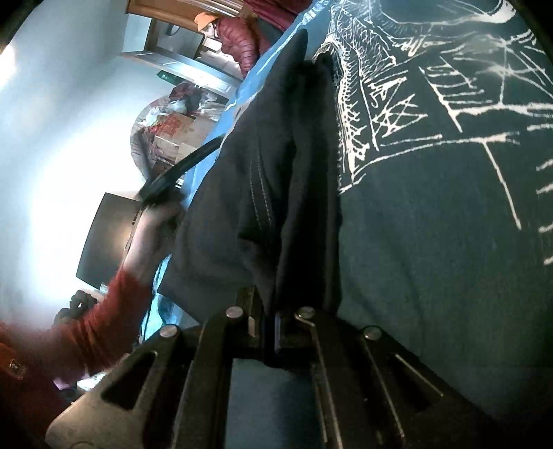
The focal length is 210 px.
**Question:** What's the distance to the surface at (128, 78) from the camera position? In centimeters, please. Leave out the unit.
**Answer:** 152

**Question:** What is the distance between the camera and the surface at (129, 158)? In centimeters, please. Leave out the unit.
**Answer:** 153

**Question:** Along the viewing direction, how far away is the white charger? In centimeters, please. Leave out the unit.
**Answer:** Not in this picture

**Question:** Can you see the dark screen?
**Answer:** Yes

